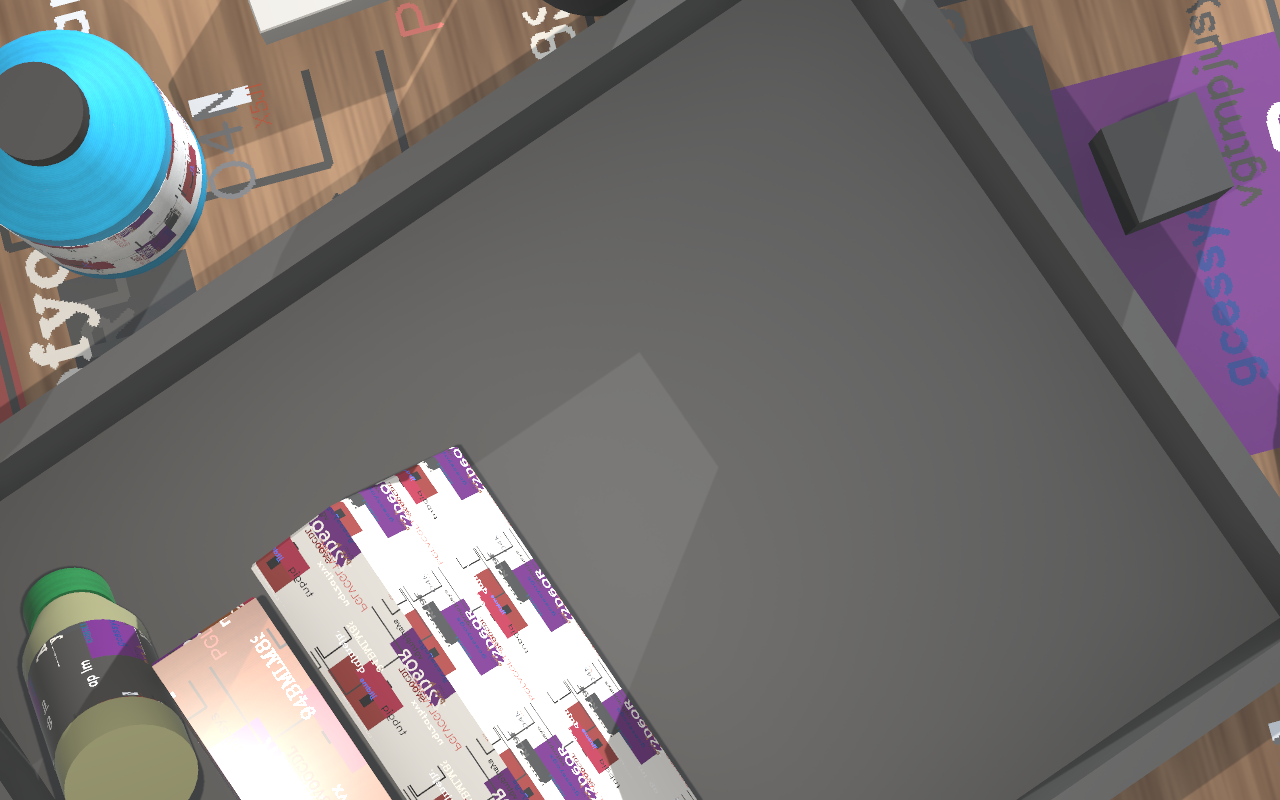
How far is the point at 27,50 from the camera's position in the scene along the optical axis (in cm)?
110.6

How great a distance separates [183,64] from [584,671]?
25.4 cm

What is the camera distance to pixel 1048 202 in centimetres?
114.6

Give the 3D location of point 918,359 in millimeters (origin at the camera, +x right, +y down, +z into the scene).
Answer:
(95, -14, 1214)

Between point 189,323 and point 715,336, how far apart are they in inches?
7.31

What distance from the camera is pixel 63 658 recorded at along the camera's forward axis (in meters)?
1.120

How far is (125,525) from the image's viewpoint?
3.970ft

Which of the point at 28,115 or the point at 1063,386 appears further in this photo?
the point at 1063,386

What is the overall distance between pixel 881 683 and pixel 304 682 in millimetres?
208

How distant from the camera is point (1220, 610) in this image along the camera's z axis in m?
1.208

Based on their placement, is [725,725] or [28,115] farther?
[725,725]

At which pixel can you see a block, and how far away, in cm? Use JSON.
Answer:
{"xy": [1160, 163], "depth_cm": 118.8}

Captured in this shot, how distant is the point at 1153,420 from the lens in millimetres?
1195

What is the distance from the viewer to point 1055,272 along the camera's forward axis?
119.0 centimetres

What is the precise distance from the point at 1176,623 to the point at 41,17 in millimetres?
443

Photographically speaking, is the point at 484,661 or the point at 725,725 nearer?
the point at 484,661

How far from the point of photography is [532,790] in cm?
111.2

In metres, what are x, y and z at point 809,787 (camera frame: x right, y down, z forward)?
(0.058, 0.132, 1.203)
